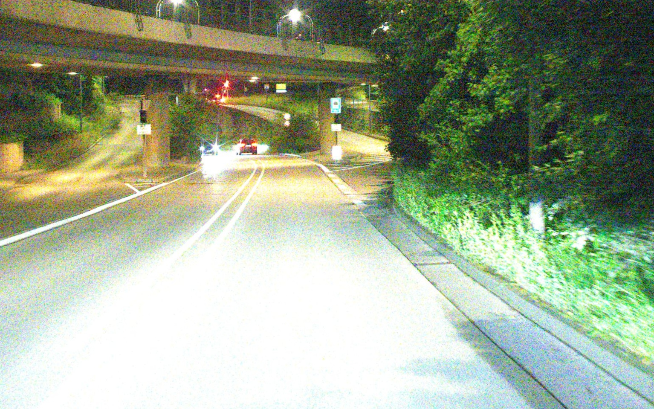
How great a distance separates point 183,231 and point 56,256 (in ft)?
20.5

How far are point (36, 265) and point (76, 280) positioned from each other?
2.25 metres

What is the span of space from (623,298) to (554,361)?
1214 millimetres

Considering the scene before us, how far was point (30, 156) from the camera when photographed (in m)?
77.6

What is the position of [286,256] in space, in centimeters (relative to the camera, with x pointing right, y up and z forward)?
(-61, -77, 2182)

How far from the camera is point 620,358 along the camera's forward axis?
1039cm

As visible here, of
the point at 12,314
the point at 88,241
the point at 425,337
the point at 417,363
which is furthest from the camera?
the point at 88,241

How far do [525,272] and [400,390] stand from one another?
6432mm

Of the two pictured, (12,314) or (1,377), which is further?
(12,314)

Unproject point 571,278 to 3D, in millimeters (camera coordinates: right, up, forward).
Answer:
(2366, -708, 14169)

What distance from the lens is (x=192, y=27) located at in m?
66.2

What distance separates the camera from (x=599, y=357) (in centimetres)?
1094

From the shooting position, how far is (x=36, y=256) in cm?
2146

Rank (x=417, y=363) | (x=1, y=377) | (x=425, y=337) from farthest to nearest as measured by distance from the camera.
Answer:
(x=425, y=337)
(x=417, y=363)
(x=1, y=377)

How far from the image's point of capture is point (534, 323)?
1345 cm

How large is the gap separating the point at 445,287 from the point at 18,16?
108ft

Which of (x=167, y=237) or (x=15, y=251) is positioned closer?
(x=15, y=251)

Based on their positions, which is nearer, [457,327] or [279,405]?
[279,405]

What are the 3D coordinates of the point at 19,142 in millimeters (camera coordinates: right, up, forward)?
(-15602, 3123, 73948)

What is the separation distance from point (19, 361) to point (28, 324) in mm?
2418

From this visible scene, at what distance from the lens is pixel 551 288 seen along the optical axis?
13.8 m

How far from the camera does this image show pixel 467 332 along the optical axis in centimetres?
1285

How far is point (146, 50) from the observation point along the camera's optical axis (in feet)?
216
